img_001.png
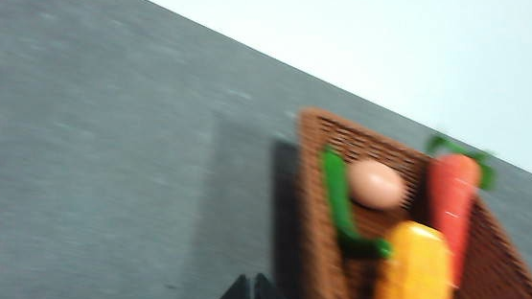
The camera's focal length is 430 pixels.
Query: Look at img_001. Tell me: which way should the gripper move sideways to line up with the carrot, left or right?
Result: right
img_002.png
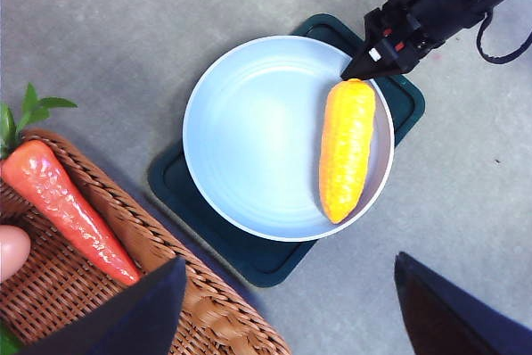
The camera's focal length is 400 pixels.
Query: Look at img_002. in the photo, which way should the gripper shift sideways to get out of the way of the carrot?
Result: right
